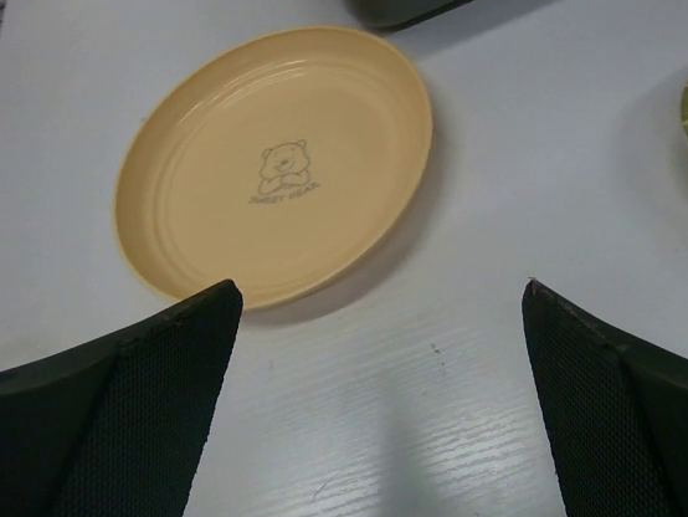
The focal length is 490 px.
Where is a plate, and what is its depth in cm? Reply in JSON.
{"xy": [280, 160], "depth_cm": 30.3}
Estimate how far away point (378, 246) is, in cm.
26.2
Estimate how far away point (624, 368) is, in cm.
8.2
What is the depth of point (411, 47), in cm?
32.9
